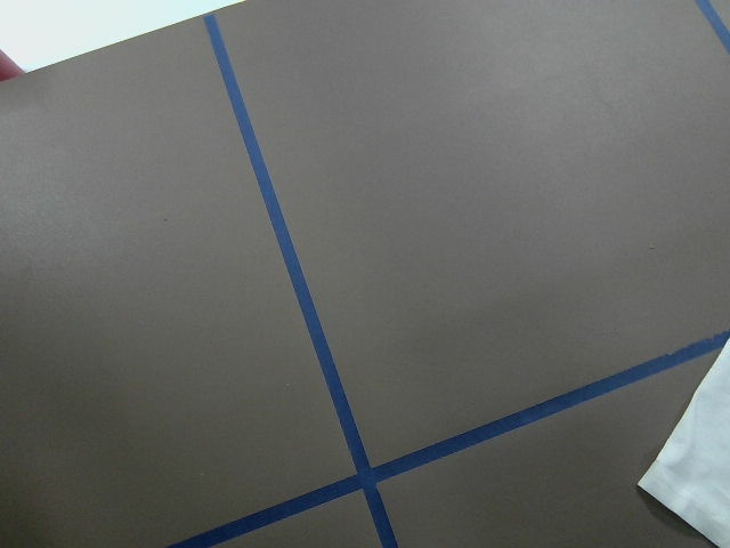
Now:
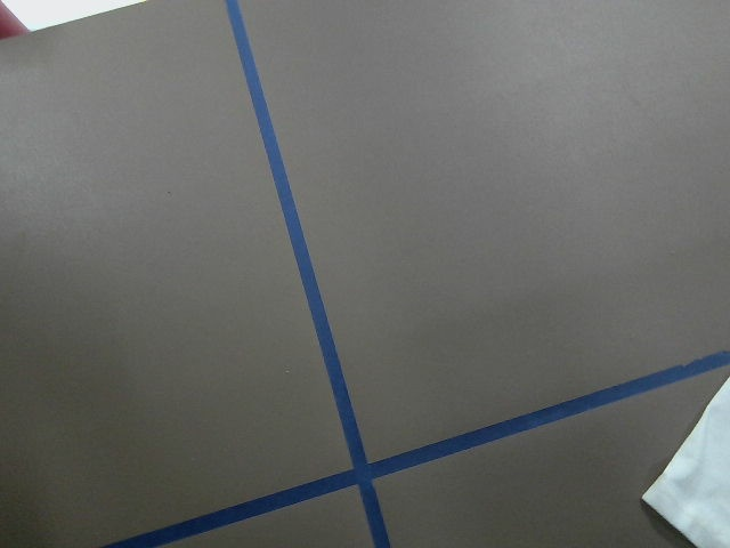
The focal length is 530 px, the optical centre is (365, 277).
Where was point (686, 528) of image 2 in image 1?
[682, 510]
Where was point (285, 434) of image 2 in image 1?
[289, 444]
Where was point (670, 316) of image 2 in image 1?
[653, 308]
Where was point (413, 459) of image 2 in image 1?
[414, 461]
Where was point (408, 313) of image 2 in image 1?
[401, 320]
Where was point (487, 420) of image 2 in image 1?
[483, 419]
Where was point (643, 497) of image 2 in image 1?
[639, 483]
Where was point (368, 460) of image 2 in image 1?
[371, 465]
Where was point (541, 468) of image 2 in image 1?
[538, 462]
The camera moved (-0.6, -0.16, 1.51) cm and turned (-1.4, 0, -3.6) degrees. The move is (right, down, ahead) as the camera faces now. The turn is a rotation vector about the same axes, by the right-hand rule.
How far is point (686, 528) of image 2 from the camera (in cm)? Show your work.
In image 1: (682, 510)
Lens distortion: small
With the camera's turn undone = (682, 510) rotated by (1.4, 0, 3.6) degrees = (664, 514)
Parallax in x = 664 − 686 = -22 px
Pixels from centre = 664 − 365 = 299 px
Depth = (focal length × move right − pixels from centre × move ahead) ÷ parallax = (530 × (-0.6) − 299 × 1.51) ÷ (-22) = (-318 − 451.49) ÷ (-22) = -769.49 ÷ (-22) = 35.0 cm
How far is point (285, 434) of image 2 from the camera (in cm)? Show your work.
In image 1: (289, 444)
Lens distortion: small
With the camera's turn undone = (289, 444) rotated by (1.4, 0, 3.6) degrees = (280, 425)
Parallax in y = 425 − 434 = -9 px, too small to triangulate
Depth by eye ≈ 35.9 cm
